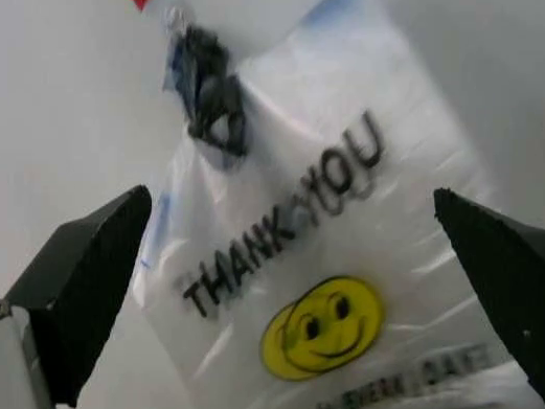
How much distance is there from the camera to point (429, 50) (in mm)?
308

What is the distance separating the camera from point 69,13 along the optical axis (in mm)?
383

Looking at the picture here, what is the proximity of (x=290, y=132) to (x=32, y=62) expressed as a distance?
0.343 meters

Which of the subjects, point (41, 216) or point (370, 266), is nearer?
point (370, 266)

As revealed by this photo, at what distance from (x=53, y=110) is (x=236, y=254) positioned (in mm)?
277

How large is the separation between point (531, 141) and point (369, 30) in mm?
160

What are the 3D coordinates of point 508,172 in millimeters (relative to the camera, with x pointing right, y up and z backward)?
(209, 22, -309)

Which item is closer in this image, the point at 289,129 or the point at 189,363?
the point at 289,129

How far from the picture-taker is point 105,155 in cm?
40.2

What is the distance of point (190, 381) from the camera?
15.12 inches

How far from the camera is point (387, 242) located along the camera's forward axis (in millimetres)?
270

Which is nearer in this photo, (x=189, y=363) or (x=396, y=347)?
(x=396, y=347)

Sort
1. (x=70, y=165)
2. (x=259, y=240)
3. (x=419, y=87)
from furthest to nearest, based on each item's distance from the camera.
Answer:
(x=70, y=165), (x=259, y=240), (x=419, y=87)

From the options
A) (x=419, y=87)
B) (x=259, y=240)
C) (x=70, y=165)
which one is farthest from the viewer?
(x=70, y=165)

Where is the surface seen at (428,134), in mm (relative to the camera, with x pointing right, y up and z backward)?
(114, 38, -253)

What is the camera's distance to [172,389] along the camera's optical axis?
1.422 ft

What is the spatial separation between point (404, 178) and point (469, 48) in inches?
4.82

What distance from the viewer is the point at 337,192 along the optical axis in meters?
0.284

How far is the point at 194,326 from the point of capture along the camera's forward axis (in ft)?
1.215

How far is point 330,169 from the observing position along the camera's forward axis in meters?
0.286

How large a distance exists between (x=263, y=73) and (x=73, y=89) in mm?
247

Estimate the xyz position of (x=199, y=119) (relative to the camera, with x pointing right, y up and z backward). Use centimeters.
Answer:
(-7.2, 6.3, -33.1)

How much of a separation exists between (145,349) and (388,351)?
300mm
